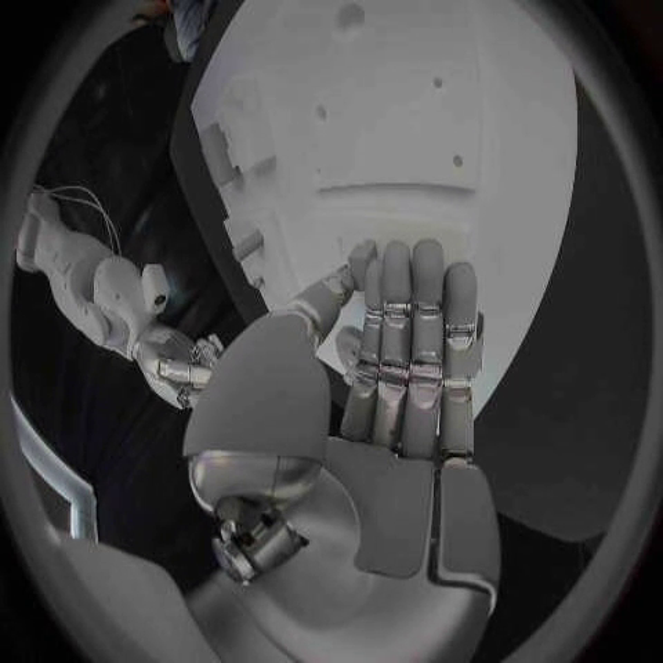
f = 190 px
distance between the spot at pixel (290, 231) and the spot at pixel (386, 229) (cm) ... 10.8
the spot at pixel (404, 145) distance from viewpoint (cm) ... 7.4
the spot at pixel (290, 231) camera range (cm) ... 17.7
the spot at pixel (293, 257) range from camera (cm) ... 19.9
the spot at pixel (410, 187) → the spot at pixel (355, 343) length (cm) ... 13.5
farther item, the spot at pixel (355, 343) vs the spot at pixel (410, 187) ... spot at pixel (355, 343)
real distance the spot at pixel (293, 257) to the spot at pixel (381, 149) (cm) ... 13.8
